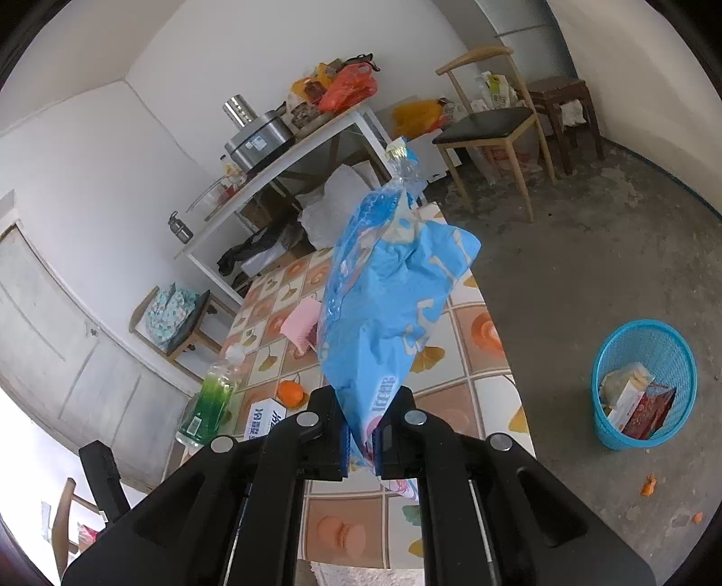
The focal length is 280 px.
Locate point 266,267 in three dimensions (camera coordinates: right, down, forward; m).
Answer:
(-0.502, -0.170, 1.479)

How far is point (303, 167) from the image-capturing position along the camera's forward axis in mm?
2146

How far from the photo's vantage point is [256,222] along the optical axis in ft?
6.191

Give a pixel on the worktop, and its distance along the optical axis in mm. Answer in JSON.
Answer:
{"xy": [469, 397], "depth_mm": 235}

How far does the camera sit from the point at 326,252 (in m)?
0.670

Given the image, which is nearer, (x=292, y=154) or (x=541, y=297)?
(x=541, y=297)

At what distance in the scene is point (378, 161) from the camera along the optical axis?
154.0 cm

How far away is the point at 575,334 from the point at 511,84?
148.1cm

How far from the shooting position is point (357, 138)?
6.423ft

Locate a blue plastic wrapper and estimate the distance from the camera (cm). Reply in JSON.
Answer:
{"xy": [388, 298], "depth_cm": 7.7}

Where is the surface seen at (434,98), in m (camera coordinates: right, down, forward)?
(0.597, -1.555, 1.693)

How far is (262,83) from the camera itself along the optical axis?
1682mm

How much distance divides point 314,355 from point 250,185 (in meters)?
0.860

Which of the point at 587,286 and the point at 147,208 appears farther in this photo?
the point at 147,208

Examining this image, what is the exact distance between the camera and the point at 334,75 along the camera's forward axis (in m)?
1.384

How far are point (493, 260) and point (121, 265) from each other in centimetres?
214.3

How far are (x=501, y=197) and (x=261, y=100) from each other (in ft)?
6.561

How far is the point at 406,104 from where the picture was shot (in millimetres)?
1690

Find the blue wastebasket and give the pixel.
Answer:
(645, 383)

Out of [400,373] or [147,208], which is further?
[147,208]
